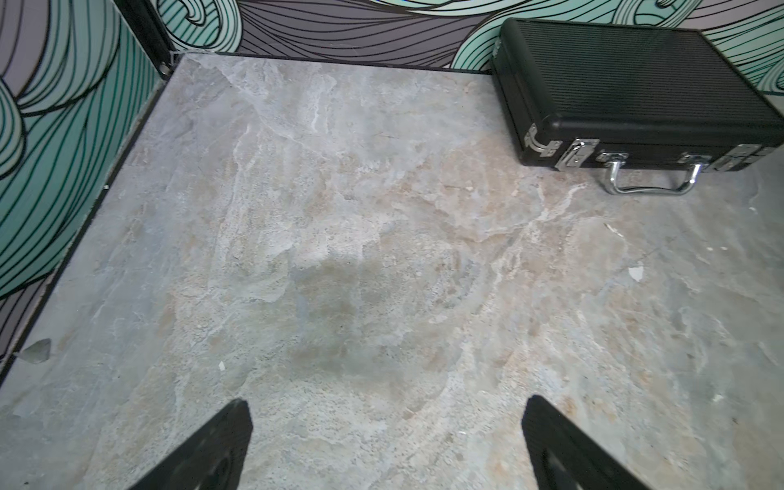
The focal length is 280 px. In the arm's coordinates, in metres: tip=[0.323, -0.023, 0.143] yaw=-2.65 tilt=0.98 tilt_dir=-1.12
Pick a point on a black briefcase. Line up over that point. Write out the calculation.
Black briefcase: pixel (627, 88)
Where the gripper would land: (378, 410)
Error right in the image ~ 0.286 m
Error up in the image ~ 0.307 m
Image right, in the arm's axes = (cos(yaw), sin(yaw)) = (cos(-2.65), sin(-2.65)) = (-0.882, -0.472)
Image up, in the arm's axes = (-sin(yaw), cos(yaw)) = (0.472, -0.882)
Move = error right * image right + error up * image up = 0.286 * (-0.882, -0.472) + 0.307 * (0.472, -0.882) = (-0.107, -0.406) m
Target = tip + move = (0.323, -0.023) + (-0.107, -0.406) = (0.216, -0.429) m
Length of the move = sqrt((-0.107)**2 + (-0.406)**2) = 0.420 m
Lined up before the move (within 0.02 m)? 0.420 >= 0.02, so no
